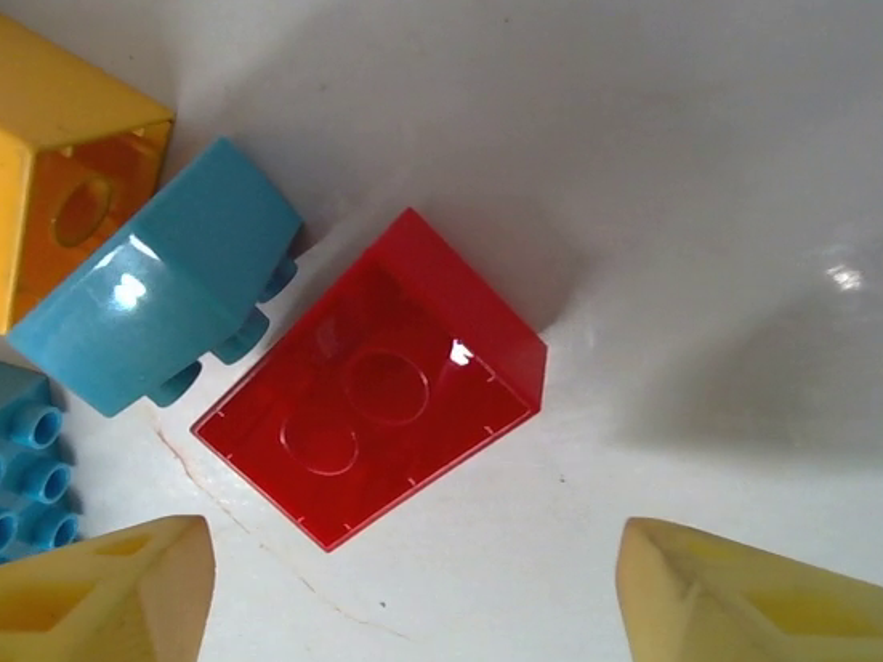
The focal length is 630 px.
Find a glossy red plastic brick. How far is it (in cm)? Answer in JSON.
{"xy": [379, 380], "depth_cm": 9.5}
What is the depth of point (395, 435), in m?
0.096
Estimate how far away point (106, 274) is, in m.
0.080
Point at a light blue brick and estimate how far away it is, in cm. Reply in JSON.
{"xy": [164, 316], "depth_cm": 8.3}
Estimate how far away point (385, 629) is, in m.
0.147
